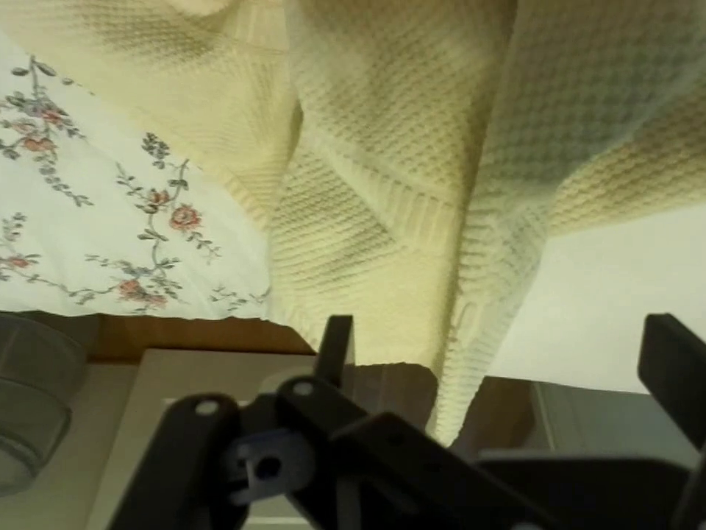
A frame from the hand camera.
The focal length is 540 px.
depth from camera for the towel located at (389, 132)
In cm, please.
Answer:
about 22 centimetres
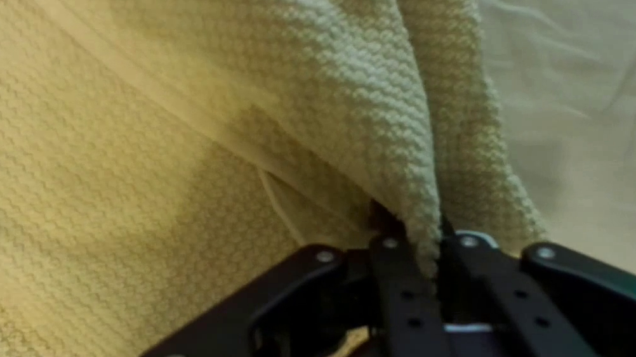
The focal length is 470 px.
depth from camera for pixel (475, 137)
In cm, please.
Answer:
about 15 centimetres
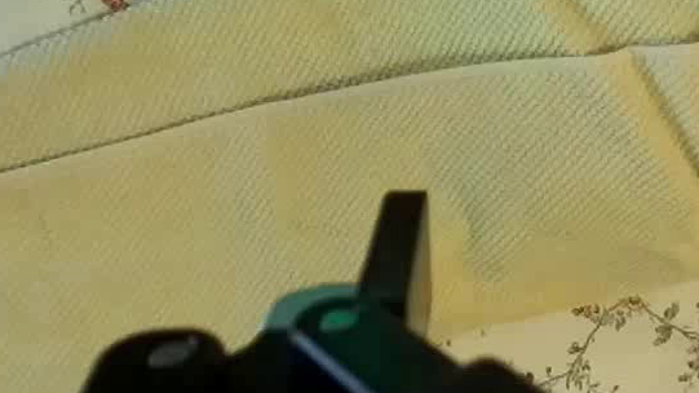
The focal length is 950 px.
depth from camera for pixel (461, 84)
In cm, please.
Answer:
about 53 centimetres
